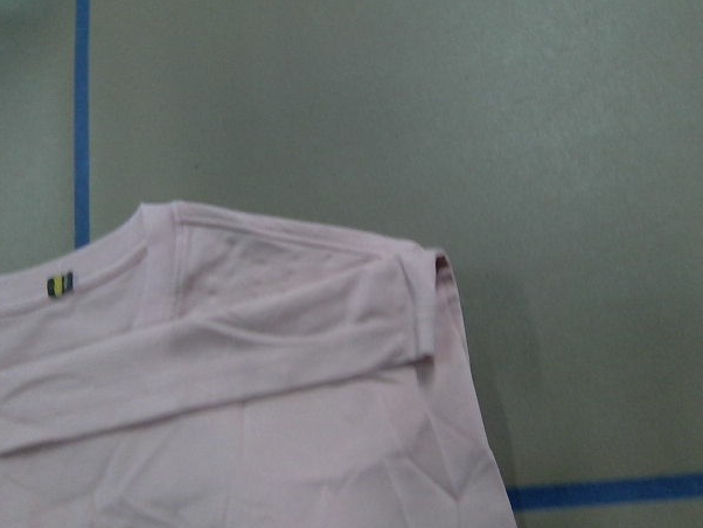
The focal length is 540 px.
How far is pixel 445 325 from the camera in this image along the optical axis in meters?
0.248

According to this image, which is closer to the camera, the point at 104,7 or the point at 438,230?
the point at 438,230

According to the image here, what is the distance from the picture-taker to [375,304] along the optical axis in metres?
0.258

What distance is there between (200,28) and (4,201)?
158 millimetres

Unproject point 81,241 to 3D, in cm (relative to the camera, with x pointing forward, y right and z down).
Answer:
(31.0, -15.4, -1.3)

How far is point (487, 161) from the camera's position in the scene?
26.1 cm

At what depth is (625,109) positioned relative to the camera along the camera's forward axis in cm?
25.0

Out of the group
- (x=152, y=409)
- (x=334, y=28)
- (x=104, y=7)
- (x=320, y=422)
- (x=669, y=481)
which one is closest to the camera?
(x=669, y=481)

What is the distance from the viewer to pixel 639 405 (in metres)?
0.222

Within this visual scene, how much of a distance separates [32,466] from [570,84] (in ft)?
1.104

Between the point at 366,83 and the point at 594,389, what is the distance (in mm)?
186

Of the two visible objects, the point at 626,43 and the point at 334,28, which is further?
the point at 334,28

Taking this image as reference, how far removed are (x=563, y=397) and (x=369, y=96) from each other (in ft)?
0.574

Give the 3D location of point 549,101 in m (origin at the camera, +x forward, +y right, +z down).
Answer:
(0.260, 0.095, -0.079)

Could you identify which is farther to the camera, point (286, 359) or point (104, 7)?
point (104, 7)

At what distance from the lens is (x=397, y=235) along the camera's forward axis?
10.42 inches

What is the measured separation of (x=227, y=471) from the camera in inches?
10.24

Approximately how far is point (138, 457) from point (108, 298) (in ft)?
0.283

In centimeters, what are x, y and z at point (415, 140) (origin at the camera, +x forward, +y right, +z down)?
(27.2, 3.2, -6.2)

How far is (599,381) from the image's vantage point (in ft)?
0.749

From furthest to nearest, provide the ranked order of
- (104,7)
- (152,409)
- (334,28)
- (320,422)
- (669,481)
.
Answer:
(104,7)
(334,28)
(152,409)
(320,422)
(669,481)

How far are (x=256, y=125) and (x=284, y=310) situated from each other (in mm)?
104

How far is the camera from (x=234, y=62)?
30.9cm
